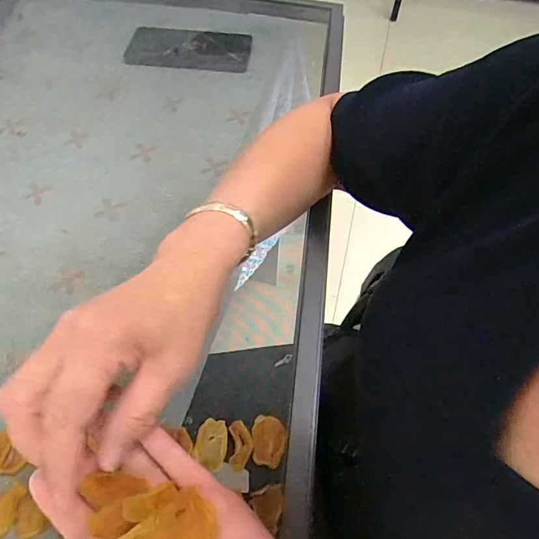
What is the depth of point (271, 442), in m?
0.307
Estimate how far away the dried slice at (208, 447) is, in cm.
31.3
